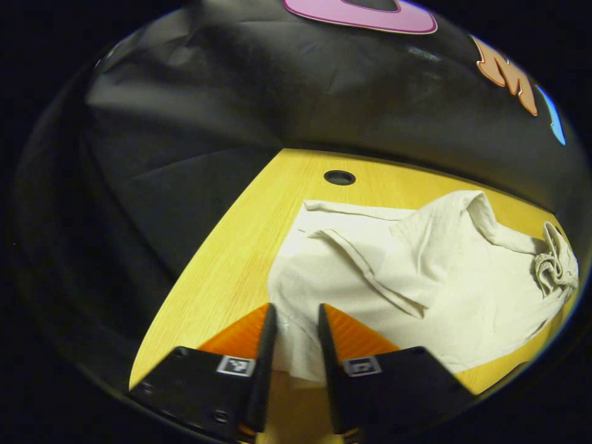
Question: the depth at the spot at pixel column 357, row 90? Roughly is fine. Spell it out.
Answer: twenty-six centimetres

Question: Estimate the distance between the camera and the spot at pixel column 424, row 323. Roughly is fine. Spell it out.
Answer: eleven centimetres

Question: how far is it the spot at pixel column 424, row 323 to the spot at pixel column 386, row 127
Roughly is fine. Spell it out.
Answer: thirty-seven centimetres

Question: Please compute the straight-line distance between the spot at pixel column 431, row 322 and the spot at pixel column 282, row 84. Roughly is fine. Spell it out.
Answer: forty-three centimetres

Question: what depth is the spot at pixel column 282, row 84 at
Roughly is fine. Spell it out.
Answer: twenty-seven centimetres

